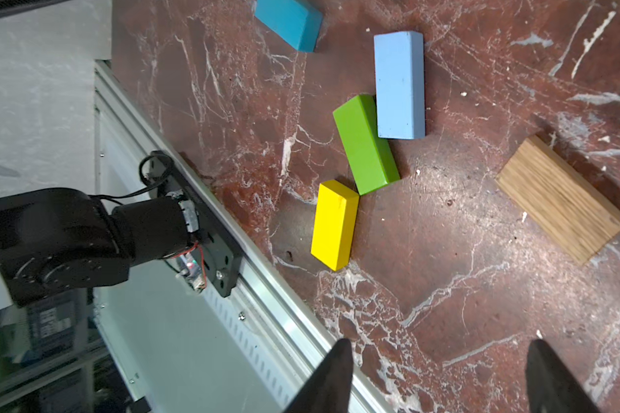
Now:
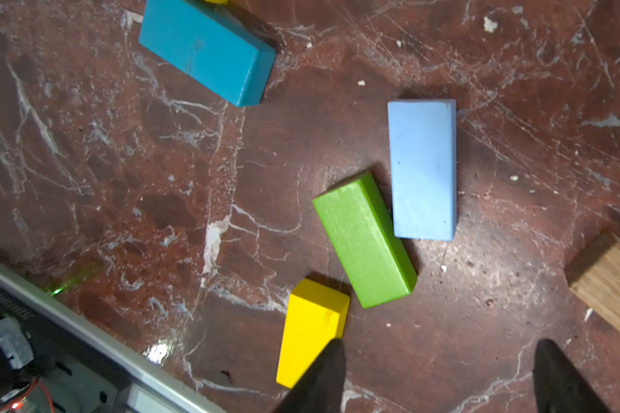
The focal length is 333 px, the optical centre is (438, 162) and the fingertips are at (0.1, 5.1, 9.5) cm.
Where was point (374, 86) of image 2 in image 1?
[374, 31]
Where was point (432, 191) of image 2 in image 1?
[399, 99]
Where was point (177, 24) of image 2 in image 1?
[270, 0]
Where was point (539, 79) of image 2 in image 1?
[478, 11]
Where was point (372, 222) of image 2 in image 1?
[365, 127]
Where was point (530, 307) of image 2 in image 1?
[479, 208]
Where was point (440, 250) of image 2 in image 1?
[414, 156]
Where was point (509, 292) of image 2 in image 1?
[463, 193]
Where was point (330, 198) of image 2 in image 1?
[342, 109]
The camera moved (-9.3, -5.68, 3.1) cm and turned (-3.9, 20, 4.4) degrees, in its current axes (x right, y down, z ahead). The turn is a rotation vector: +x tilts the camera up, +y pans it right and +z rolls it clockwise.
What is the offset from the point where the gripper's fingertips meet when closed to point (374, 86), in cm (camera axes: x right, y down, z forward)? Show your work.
In image 1: (374, 31)
Lens distortion: small
With the camera's turn undone = (374, 31) rotated by (3.9, -20, -4.4) degrees = (221, -7)
Disparity in x = 221 − 374 = -153 px
Pixels from centre = 221 − 438 = -217 px
Depth = (focal length × move right − pixels from centre × move ahead) ÷ disparity = (333 × (-9.3) − (-217) × 3.1) ÷ (-153) = (-3096.9 − (-672.7)) ÷ (-153) = -2424.2 ÷ (-153) = 15.8 cm
Right of the camera ≈ -3.1 cm
Down from the camera ≈ -3.4 cm
Offset = (right, down, depth) − fingertips = (-3.1, -3.4, 15.8) − (0.1, 5.1, 9.5) = (-3.2, -8.5, 6.3) cm
Between the fingers? no
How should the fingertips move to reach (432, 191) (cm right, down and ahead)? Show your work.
In image 1: (399, 99)
Lens distortion: small
With the camera's turn undone = (399, 99) rotated by (3.9, -20, -4.4) degrees = (262, 75)
Disparity in x = 262 − 432 = -170 px
Pixels from centre = 262 − 438 = -176 px
Depth = (focal length × move right − pixels from centre × move ahead) ÷ disparity = (333 × (-9.3) − (-176) × 3.1) ÷ (-170) = (-3096.9 − (-545.6)) ÷ (-170) = -2551.3 ÷ (-170) = 15.0 cm
Right of the camera = (x − centre x) × depth ÷ focal length = (432 − 438) × 15.0 ÷ 333 = -0.3 cm
Down from the camera = (y − centre y) × depth ÷ focal length = (191 − 162) × 15.0 ÷ 333 = 1.3 cm
Offset = (right, down, depth) − fingertips = (-0.3, 1.3, 15.0) − (0.1, 5.1, 9.5) = (-0.4, -3.8, 5.5) cm
Between the fingers? no
